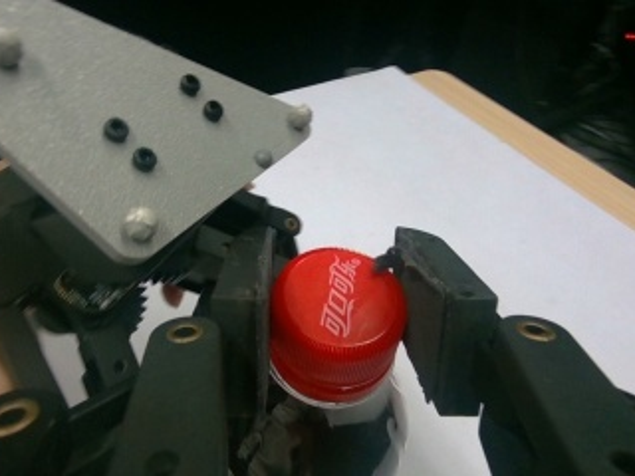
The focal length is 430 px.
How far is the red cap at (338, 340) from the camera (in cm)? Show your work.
Physical span: about 4.0 cm
Edge pixels: (338, 248), (338, 403)
Span in the image = 403 - 248 = 155 px
Distance from the camera = focal length * physical span / span in the image = 430 * 4.0 / 155 = 11.1 cm
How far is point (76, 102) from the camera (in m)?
0.067
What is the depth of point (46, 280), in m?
0.091
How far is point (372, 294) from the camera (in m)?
0.110
